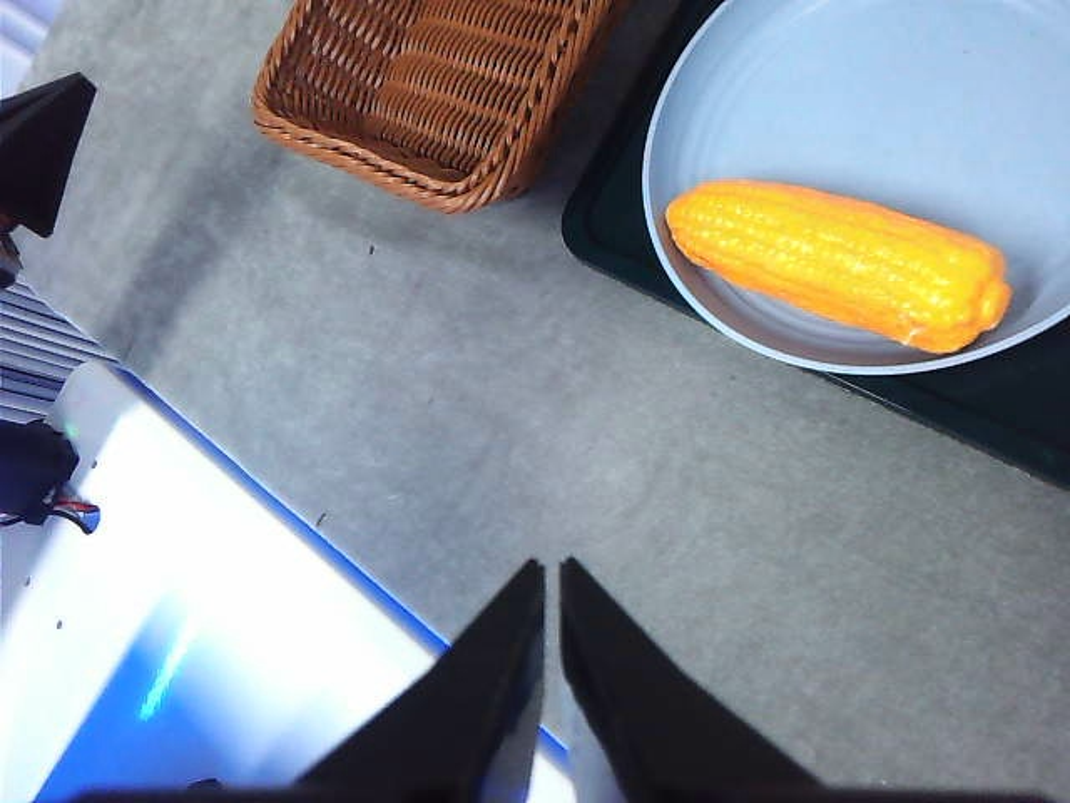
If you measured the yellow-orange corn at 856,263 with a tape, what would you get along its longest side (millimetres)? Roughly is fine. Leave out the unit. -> 132
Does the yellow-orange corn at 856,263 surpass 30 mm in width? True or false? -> True.
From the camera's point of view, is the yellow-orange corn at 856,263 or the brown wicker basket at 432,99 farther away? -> brown wicker basket
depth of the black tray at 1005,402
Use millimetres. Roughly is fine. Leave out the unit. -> 280
